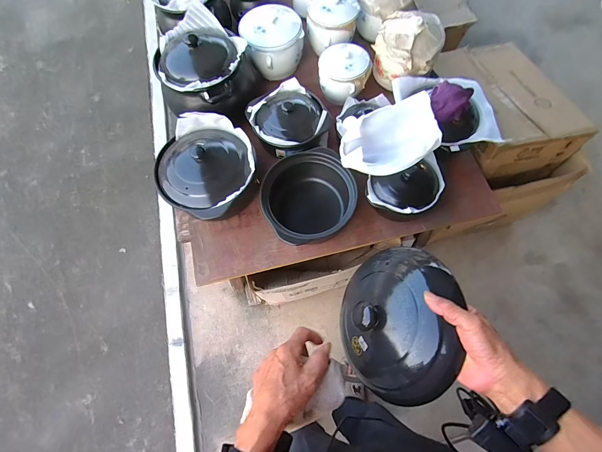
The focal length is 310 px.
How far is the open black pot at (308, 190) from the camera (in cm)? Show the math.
Endpoints: (259, 196), (358, 196)
Real span ≈ 27.9 cm
Span in pixels = 358 − 259 = 99 px
Distance = focal length × real span ÷ span in pixels = 310 × 27.9 ÷ 99 = 87.4 cm
